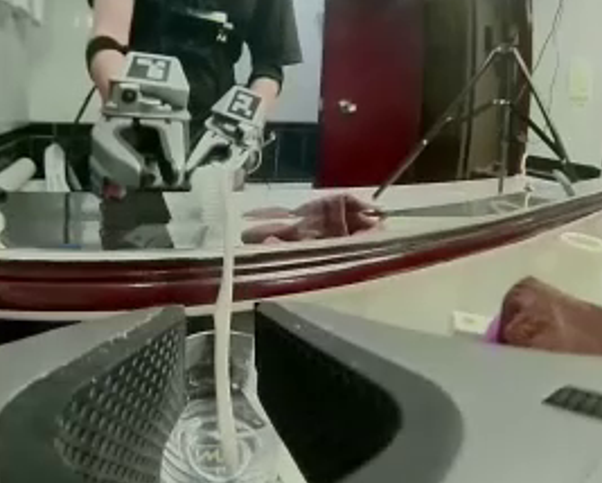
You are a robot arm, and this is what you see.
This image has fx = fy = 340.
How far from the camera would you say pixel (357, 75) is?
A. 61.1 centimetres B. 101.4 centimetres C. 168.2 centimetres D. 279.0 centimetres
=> C
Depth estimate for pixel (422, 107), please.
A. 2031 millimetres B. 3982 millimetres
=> A
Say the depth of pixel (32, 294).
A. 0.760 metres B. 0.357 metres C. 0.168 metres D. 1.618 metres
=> C
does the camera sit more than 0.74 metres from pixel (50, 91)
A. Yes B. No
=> A
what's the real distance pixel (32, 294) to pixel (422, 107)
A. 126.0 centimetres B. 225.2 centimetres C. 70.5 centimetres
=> B
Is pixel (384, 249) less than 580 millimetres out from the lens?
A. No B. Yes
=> B
